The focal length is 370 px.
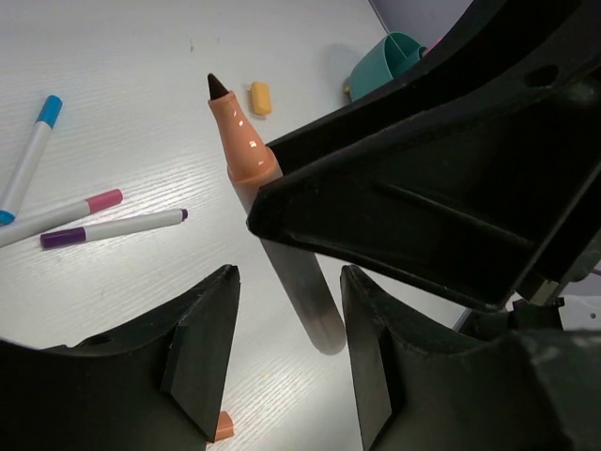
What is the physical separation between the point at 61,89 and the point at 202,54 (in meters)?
0.17

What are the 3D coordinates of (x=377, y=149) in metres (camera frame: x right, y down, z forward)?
(0.019, -0.021, 0.095)

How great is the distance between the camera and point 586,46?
0.279ft

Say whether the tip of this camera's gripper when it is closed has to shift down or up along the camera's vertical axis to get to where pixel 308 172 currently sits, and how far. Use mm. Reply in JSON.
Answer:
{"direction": "up", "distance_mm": 32}

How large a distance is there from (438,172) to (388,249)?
2.6 centimetres

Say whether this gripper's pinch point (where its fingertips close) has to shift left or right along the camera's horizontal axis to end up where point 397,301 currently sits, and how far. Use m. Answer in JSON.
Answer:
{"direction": "right", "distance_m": 0.032}

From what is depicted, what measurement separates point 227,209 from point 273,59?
0.816 feet

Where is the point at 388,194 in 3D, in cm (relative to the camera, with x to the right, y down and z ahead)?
(2.3, -1.0, 10.2)

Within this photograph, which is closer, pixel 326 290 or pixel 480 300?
pixel 480 300

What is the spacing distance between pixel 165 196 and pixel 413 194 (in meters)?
0.31

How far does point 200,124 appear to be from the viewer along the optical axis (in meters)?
0.41

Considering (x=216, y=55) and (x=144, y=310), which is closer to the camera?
(x=144, y=310)

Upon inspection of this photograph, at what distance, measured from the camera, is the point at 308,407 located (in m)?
0.38

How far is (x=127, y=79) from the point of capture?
37.5 centimetres

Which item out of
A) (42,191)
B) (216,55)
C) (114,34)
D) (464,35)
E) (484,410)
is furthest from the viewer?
(216,55)

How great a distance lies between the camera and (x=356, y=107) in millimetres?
120

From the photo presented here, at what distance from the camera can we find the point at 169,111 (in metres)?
0.39

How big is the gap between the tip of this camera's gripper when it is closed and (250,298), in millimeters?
241

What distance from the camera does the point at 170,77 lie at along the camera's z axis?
0.41m

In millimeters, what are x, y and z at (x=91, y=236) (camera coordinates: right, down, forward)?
(-179, 5, 307)

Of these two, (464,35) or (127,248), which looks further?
(127,248)

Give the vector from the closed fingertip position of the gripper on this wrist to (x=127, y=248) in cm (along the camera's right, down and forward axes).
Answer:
(-15.1, -0.1, 17.5)

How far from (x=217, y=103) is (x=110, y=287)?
26.8 cm

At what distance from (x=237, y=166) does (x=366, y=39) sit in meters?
0.68

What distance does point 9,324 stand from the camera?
0.863 feet

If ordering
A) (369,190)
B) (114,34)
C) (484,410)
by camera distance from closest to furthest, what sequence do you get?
1. (484,410)
2. (369,190)
3. (114,34)

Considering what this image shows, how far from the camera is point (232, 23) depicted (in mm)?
487
